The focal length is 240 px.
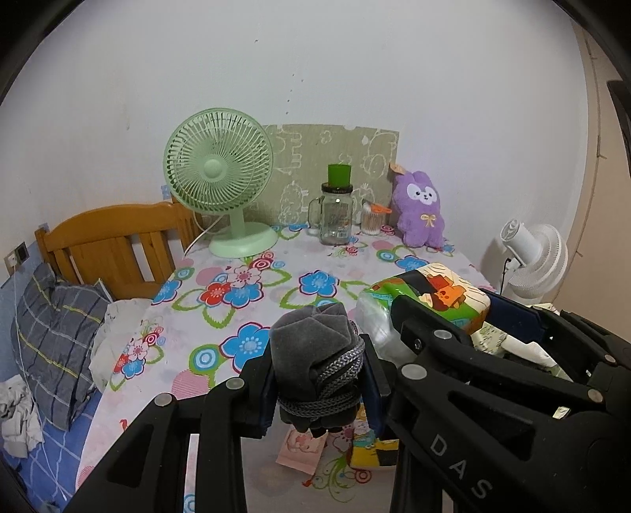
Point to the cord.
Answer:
[342,362]

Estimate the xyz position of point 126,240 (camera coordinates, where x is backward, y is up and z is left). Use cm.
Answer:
(-61.7, 11.9, 63.8)

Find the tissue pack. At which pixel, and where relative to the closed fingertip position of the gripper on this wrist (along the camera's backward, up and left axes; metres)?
(430, 296), offset (-0.001, 0.023, -0.066)

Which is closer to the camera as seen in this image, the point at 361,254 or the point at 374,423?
the point at 374,423

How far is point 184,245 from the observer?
0.637 metres

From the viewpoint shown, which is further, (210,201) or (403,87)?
(403,87)

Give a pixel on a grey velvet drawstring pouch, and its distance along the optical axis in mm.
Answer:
(314, 355), 83 mm

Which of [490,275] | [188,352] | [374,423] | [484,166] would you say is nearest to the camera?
[374,423]

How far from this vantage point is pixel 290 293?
41.6 cm

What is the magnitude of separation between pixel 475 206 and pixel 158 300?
925mm

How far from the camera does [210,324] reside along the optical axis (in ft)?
1.141

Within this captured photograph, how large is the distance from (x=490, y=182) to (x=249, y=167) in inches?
29.74

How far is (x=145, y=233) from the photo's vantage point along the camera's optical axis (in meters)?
0.611

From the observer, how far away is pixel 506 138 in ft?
1.754

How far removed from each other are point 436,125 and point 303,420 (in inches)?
29.35

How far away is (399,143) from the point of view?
569 mm

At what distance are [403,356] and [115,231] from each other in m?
0.872

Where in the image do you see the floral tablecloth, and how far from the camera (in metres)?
[252, 292], 0.418 metres

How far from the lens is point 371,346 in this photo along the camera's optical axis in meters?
0.093

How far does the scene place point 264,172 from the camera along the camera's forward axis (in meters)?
0.416

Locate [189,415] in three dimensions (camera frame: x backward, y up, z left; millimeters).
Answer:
(-60, -44, 40)
